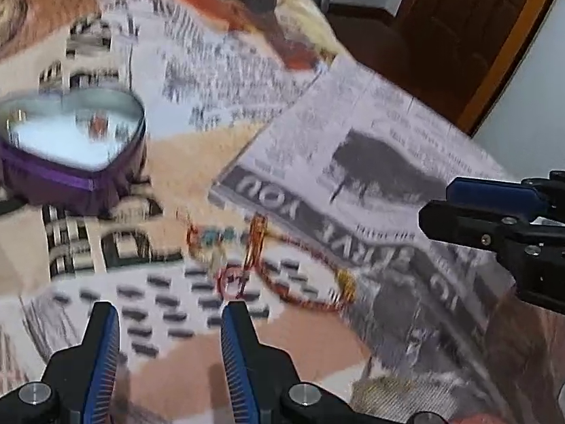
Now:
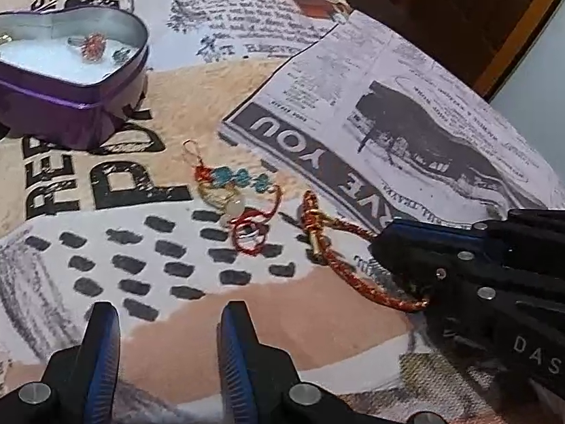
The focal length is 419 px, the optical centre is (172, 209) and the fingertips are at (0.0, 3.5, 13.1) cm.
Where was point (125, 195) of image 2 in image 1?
[130, 259]
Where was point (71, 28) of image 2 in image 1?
[77, 104]
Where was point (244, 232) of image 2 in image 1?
[228, 282]
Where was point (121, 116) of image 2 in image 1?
[124, 182]
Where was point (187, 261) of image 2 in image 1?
[181, 310]
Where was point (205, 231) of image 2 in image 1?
[195, 285]
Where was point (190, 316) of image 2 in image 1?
[184, 352]
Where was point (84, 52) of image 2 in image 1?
[90, 131]
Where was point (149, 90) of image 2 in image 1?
[147, 157]
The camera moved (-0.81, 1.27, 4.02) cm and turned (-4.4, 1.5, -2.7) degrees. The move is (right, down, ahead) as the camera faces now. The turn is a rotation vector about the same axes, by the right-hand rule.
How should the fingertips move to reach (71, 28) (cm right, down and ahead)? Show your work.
In image 1: (77, 104)
Lens distortion: too large to triangulate
Estimated depth ≈ 22.4 cm
Right of the camera ≈ -5.9 cm
Down from the camera ≈ -10.5 cm
From the fingertips = (right, down, depth) - fingertips = (-5.9, -10.5, 22.4) - (0.0, 3.5, 13.1) = (-5.9, -14.0, 9.3) cm
Between the fingers? no
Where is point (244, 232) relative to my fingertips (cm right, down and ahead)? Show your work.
In image 1: (228, 282)
Lens distortion: small
Corrected for the turn = (228, 282) rotated by (4.4, -1.5, 2.7) degrees = (214, 251)
Disparity in x = 214 - 244 = -30 px
Pixels from centre = 214 - 172 = 42 px
Depth = (focal length × move right - pixels from centre × move ahead) / disparity = (419 × (-0.81) - 42 × 4.02) / (-30) = (-339.39 - 168.84) / (-30) = -508.23 / (-30) = 16.9 cm
Right of the camera = (x - centre x) × depth / focal length = (244 - 172) × 16.9 / 419 = 2.9 cm
Down from the camera = (y - centre y) × depth / focal length = (232 - 209) × 16.9 / 419 = 0.9 cm
From the fingertips = (right, down, depth) - fingertips = (2.9, 0.9, 16.9) - (0.0, 3.5, 13.1) = (2.9, -2.6, 3.8) cm
Between the fingers? no
